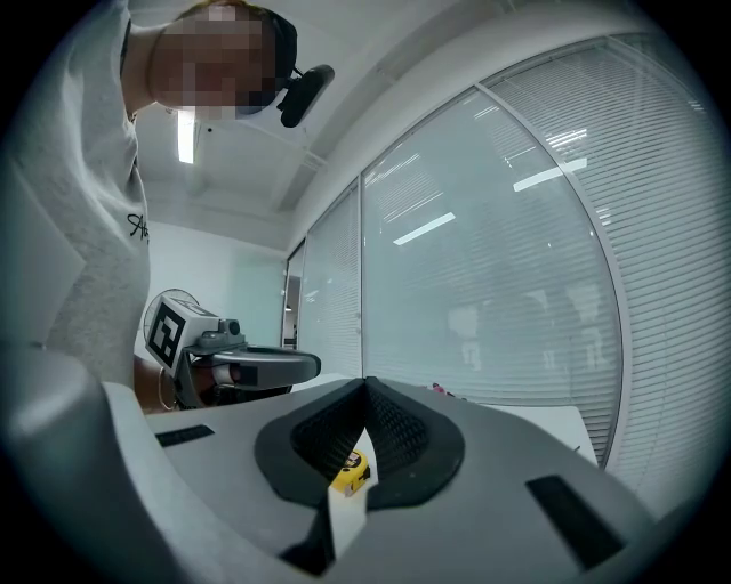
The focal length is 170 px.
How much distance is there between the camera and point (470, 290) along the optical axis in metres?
0.570

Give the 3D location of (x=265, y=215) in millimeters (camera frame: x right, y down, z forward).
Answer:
(-1798, -1365, 2658)

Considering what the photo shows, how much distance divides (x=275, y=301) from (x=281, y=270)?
50.8cm

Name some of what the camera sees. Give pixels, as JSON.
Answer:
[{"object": "tape measure", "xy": [352, 468]}]

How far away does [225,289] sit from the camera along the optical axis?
207.5 cm

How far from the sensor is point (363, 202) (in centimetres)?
118.0

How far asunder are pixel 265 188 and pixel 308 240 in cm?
160.4

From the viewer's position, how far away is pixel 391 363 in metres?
0.790

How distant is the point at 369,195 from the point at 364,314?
0.828 meters

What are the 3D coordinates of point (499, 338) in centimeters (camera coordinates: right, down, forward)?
(42.4, 14.8, 46.8)

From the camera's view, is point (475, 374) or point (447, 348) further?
point (447, 348)

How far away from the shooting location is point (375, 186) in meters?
1.105

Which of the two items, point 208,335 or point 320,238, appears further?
point 320,238

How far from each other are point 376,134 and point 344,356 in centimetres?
180.5

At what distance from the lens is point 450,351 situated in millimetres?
589

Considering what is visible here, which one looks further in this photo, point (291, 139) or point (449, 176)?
point (291, 139)

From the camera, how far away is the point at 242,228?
2.398 m

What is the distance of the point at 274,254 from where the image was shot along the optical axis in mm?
2588
